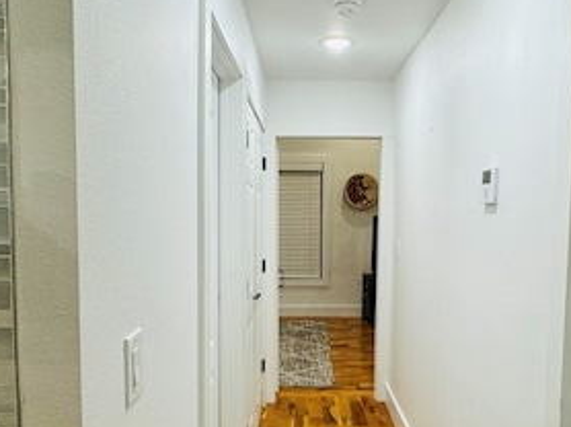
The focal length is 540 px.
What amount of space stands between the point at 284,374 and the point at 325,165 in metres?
3.23

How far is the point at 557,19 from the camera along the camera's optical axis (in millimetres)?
1351

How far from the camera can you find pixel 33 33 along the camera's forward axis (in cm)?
75

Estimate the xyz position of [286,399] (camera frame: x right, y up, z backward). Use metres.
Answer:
(0.02, -1.42, -4.03)

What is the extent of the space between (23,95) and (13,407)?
42cm

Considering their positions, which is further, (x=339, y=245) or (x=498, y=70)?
(x=339, y=245)

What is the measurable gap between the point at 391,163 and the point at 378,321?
1161 millimetres

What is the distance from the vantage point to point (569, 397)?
3.93ft

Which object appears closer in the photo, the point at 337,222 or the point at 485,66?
the point at 485,66

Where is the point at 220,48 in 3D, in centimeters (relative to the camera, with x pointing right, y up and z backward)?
(-22, 57, -198)

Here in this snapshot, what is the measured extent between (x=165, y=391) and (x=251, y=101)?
1906mm

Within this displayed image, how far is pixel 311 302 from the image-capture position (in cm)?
713

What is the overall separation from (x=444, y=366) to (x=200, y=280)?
136 centimetres

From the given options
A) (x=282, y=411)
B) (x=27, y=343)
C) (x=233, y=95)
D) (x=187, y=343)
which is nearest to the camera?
(x=27, y=343)

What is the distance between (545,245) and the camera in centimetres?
136

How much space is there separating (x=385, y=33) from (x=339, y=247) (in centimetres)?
449

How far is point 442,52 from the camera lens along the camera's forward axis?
2.54 metres

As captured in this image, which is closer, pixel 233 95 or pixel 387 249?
pixel 233 95

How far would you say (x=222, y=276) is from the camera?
2.44 metres

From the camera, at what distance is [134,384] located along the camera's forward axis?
0.96 m

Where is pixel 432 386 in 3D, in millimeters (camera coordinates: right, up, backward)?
(727, -859, -2580)

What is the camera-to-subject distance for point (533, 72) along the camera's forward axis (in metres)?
1.49

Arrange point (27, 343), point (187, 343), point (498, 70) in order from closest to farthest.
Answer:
point (27, 343), point (187, 343), point (498, 70)
